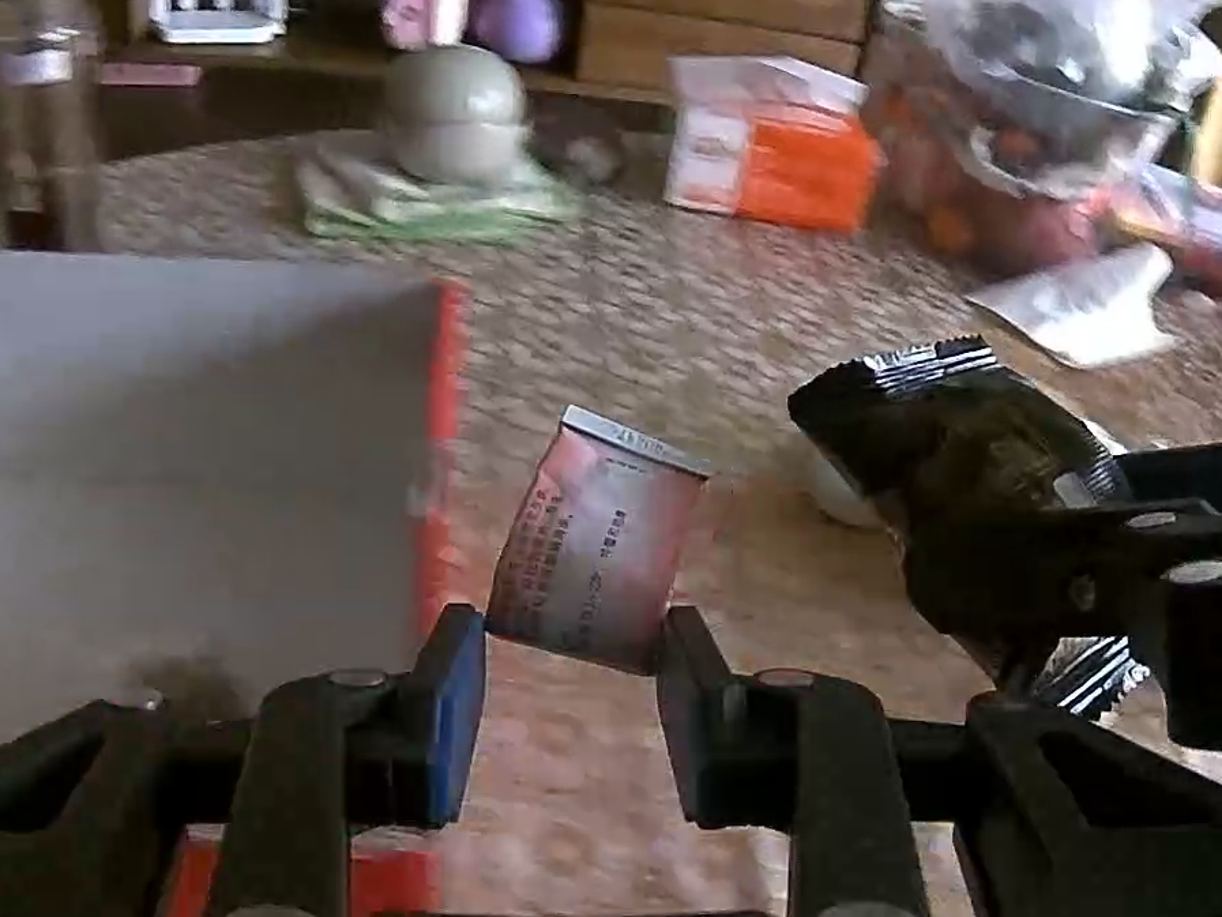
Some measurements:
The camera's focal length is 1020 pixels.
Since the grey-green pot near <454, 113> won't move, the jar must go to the right in the image to meet it.
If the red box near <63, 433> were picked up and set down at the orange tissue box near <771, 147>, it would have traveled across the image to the right.
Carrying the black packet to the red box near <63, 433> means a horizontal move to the left in the frame.
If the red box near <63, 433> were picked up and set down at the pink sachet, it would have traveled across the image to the right.
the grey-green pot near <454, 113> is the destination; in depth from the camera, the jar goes farther
